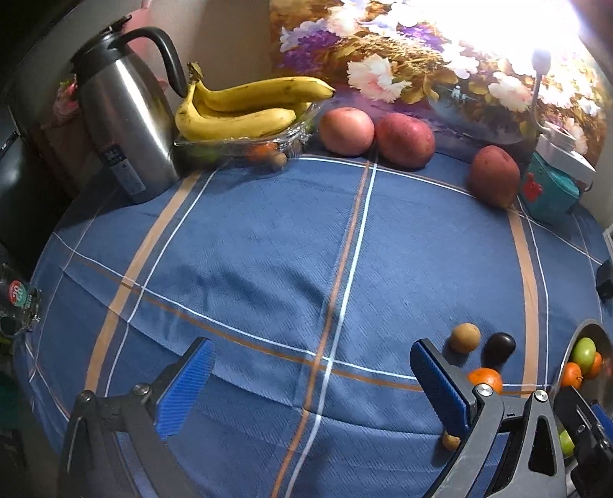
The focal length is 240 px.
**Question:** Now determine: pixel (x=340, y=337) or pixel (x=154, y=283), which is farther from the camera?
**Answer:** Pixel (x=154, y=283)

**Question:** Which one's nearer, pixel (x=389, y=112) or pixel (x=291, y=441)?
**Answer:** Pixel (x=291, y=441)

**Question:** Looking at this photo, what's the depth of pixel (x=384, y=99)?
**Answer:** 253 millimeters

**Question:** Looking at this photo, what's the depth of pixel (x=226, y=315)?
**Answer:** 187 millimeters

**Question:** Report the depth value at pixel (x=152, y=108).
**Answer:** 199 millimeters

**Question:** Roughly how far is pixel (x=384, y=99) from pixel (x=340, y=337) in the actual scene?
**Answer:** 310 millimeters

**Question:** How far is pixel (x=154, y=283) away from pixel (x=226, y=315)?
**Answer:** 96 millimeters

